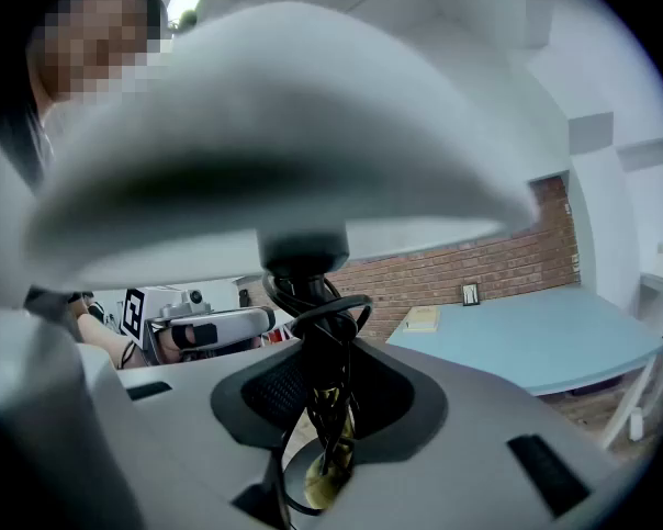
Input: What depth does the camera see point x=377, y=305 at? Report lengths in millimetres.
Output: approx. 1464 mm
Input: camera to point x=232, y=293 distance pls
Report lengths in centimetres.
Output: approx. 404.5 cm
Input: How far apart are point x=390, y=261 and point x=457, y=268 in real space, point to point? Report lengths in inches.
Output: approx. 20.5 in
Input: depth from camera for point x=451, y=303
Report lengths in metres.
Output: approx. 1.027 m
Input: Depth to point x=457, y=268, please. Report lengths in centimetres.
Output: approx. 98.4 cm
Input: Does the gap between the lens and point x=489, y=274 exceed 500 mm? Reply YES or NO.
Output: YES
